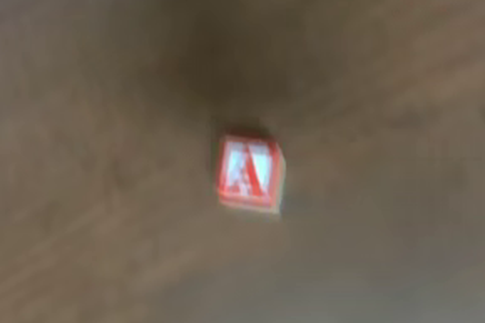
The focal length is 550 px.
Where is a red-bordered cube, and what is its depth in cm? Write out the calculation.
Position in the image: (250, 156)
Opposite edges: (247, 209), (255, 139)
Size in the image = √((255 − 247)² + (209 − 139)²) = 70 px
Actual size ≈ 3.6 cm
Depth = focal length × actual size / size in the image = 550 × 3.6 / 70 = 28.3 cm
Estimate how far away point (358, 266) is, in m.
0.305
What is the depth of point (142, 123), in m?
0.317
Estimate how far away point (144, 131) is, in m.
0.316
